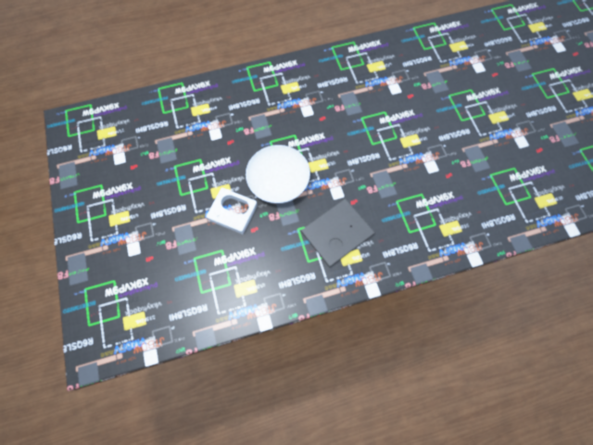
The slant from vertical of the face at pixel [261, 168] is 58 degrees.
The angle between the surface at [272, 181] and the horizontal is 0 degrees.
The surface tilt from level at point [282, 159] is 33 degrees.
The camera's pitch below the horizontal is 70 degrees.
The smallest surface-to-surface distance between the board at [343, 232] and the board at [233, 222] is 0.10 meters.
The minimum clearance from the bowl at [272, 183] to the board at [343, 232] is 0.06 meters.
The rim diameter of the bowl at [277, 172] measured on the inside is 0.12 meters.
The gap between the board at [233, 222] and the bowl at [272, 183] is 0.01 meters.
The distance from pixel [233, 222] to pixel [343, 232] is 0.21 meters.
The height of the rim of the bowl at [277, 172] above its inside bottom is 0.03 meters.
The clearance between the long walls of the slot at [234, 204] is 0.03 meters.
